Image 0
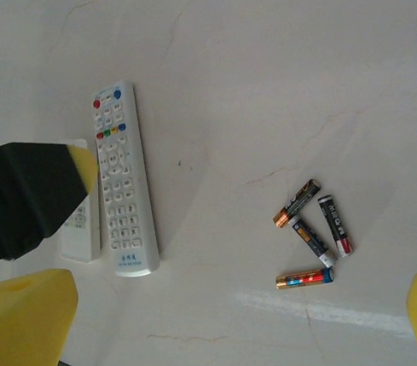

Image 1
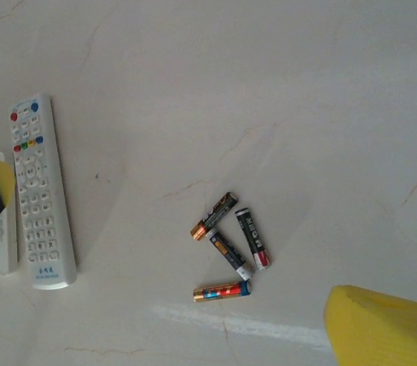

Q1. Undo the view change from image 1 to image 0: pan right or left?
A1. Right

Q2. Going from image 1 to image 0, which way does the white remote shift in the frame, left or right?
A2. Right

